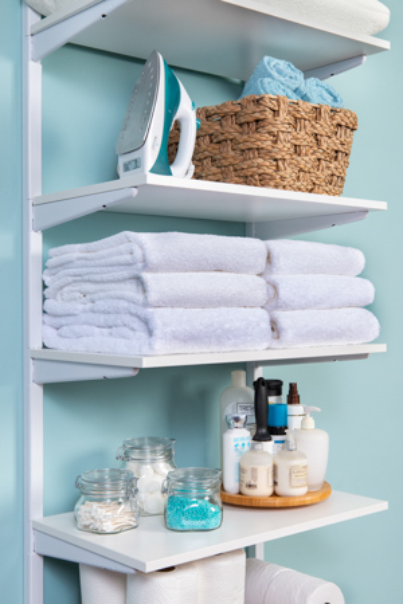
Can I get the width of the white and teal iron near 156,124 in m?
0.14 meters.
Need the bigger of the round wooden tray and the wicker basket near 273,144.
The wicker basket.
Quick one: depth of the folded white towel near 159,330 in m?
2.36 meters.
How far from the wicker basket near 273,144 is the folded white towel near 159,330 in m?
0.49 meters.
